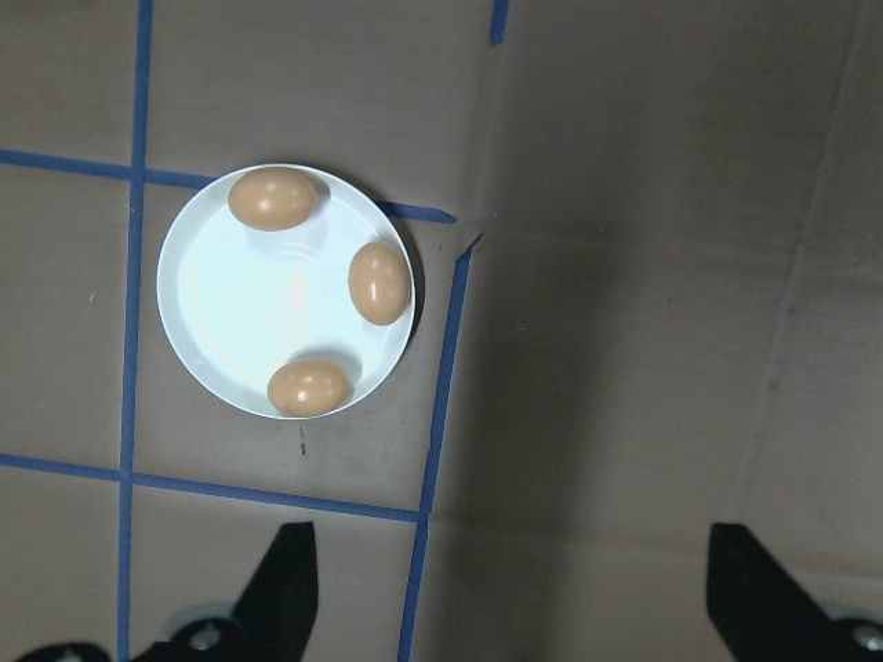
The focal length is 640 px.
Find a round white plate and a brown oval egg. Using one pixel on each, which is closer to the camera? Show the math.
Round white plate: at (253, 299), depth ~ 46.6 cm
Brown oval egg: at (271, 199), depth ~ 41.9 cm
Compare the depths: 41.9 < 46.6
Closer: brown oval egg
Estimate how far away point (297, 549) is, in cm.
12.9
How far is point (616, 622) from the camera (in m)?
0.521
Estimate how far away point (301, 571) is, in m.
0.130
